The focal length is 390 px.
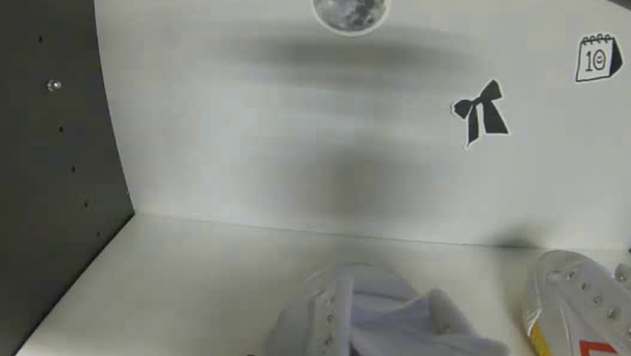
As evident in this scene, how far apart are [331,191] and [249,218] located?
72 millimetres

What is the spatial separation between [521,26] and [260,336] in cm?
24.4

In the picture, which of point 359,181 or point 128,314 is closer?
point 128,314

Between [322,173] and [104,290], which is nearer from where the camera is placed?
[104,290]

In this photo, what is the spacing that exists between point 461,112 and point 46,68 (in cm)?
24.1

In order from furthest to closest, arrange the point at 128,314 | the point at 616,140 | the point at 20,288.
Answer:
the point at 616,140
the point at 128,314
the point at 20,288

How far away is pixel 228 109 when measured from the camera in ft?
0.761

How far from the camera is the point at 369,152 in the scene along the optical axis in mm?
247

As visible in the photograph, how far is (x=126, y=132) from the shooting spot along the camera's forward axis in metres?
0.249

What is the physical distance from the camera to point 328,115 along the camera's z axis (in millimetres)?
230

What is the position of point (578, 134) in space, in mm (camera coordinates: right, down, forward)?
(182, -37, 218)

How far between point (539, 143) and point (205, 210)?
0.254 meters

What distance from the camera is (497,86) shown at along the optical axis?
205 millimetres

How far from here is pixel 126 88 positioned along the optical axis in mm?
224

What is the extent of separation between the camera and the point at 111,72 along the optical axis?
0.714 feet

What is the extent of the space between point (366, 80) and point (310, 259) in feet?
0.469

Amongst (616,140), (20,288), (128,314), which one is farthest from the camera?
(616,140)

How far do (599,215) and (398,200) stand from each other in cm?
18.7

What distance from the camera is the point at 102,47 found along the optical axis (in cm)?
20.5

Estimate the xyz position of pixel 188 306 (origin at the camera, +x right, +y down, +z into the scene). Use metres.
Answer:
(-0.075, 0.085, 0.206)

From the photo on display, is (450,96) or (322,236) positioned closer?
(450,96)

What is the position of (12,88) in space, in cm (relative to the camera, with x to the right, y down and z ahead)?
(-14.5, -5.2, 13.6)

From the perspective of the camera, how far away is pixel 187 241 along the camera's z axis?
10.69 inches
